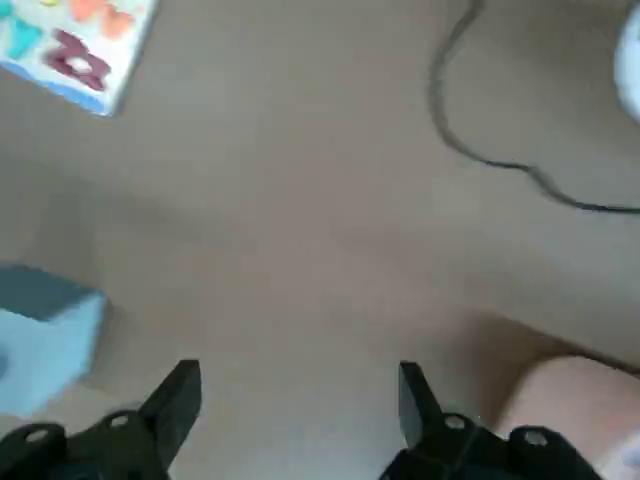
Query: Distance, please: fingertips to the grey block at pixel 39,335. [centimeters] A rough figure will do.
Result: 27 cm.
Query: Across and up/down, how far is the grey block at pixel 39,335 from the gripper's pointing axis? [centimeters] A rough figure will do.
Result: Left: 22 cm and down: 4 cm.
